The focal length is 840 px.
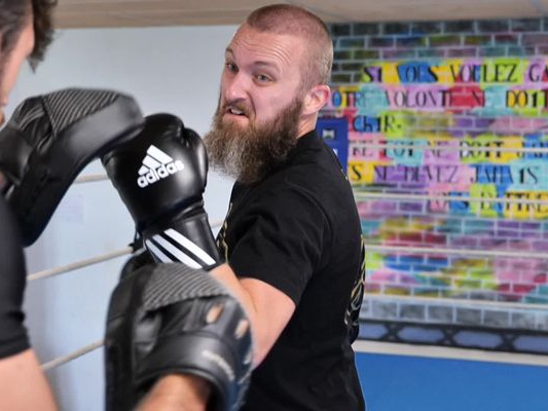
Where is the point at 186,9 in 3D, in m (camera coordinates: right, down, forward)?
(-0.30, -0.67, 2.89)

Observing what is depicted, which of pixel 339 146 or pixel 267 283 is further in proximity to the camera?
pixel 339 146

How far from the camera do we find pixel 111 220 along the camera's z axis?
387cm

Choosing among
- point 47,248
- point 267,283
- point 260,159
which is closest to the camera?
point 267,283

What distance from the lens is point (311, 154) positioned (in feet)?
4.20

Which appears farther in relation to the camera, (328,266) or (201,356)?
(328,266)

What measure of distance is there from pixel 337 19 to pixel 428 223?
0.92 metres

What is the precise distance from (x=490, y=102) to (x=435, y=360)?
1.06 metres

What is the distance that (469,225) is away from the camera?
3473 millimetres

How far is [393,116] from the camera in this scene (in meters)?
3.51

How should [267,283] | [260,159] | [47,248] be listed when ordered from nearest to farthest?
[267,283] < [260,159] < [47,248]

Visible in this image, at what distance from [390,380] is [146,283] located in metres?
2.52

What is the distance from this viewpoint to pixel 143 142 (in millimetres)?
1087

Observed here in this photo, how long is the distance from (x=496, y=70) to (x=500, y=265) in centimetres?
79

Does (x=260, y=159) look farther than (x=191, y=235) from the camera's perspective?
Yes

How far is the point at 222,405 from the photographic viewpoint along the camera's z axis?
0.67 metres

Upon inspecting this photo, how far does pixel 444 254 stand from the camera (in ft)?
11.5

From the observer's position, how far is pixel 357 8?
2.97m

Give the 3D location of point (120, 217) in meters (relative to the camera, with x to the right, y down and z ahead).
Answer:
(-0.70, 0.05, 3.85)

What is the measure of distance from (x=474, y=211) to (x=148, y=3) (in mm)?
1588

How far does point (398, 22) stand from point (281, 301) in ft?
8.72

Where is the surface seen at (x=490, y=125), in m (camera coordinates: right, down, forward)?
(0.88, -0.32, 3.41)

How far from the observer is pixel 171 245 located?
109cm
